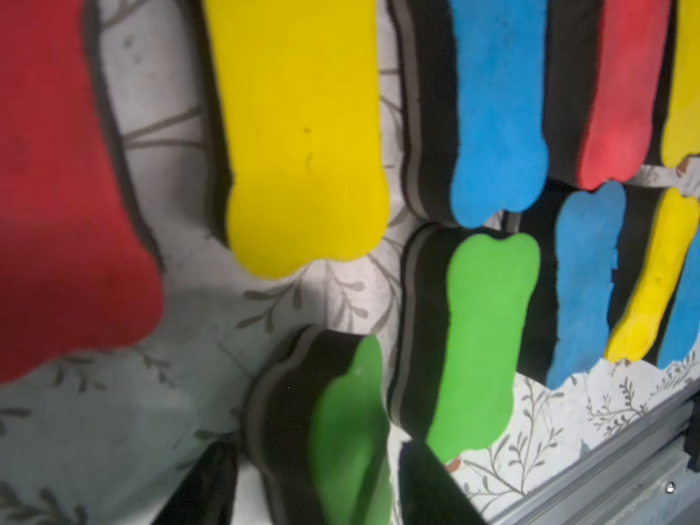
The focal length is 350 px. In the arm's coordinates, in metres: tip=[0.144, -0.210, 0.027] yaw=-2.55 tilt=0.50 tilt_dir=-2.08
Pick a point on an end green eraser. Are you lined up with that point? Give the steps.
End green eraser: pixel (349, 407)
Going straight down, the gripper lands at: (312, 458)
Error right in the picture ≈ 0.005 m
Error up in the picture ≈ 0.020 m
Picture right, in the arm's axes = (cos(yaw), sin(yaw)) = (cos(-2.55), sin(-2.55)) = (-0.830, -0.558)
Picture up, in the arm's axes = (-sin(yaw), cos(yaw)) = (0.558, -0.830)
Move = error right * picture right + error up * picture up = 0.005 * (-0.830, -0.558) + 0.020 * (0.558, -0.830) = (0.007, -0.019) m
Target = tip + move = (0.144, -0.210) + (0.007, -0.019) = (0.151, -0.229) m
Distance to move = sqrt(0.007^2 + (-0.019)^2) = 0.02025 m
Lined up (within 0.02 m)? 0.02025 >= 0.02, so no
